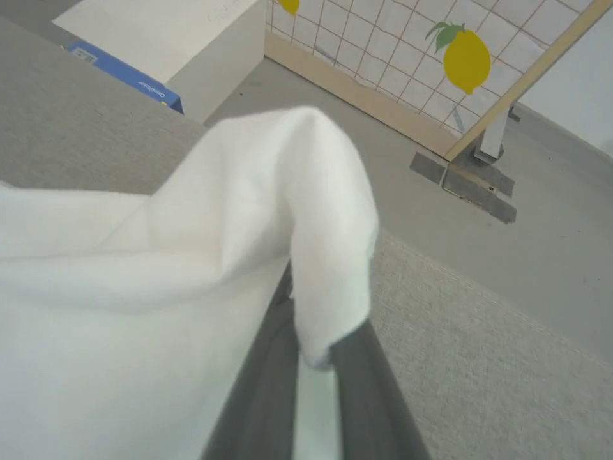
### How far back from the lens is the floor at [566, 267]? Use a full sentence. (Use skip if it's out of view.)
The floor at [566, 267] appears at a camera distance of 0.661 m.

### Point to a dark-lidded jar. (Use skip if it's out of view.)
skip

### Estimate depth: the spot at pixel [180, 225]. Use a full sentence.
The camera is separated from the spot at pixel [180, 225] by 0.133 m.

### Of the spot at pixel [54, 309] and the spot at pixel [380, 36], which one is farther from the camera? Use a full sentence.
When the spot at pixel [380, 36] and the spot at pixel [54, 309] are compared by camera distance, the farther is the spot at pixel [380, 36].

